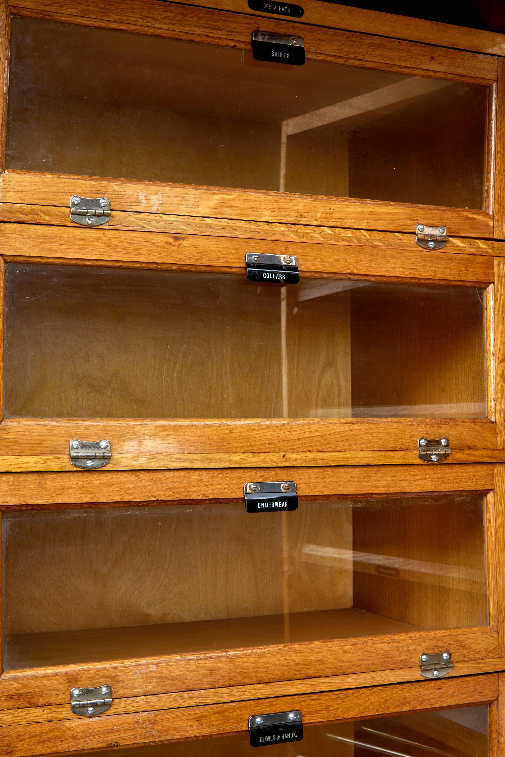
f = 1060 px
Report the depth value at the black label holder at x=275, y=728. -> It's about 1.23 m away.
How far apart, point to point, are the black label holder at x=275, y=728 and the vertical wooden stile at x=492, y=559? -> roughly 0.34 m
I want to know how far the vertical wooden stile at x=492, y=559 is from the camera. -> It's about 1.32 m away.
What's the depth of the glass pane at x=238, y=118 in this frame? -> The depth is 1.30 m.
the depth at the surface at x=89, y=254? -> Looks like 1.20 m.
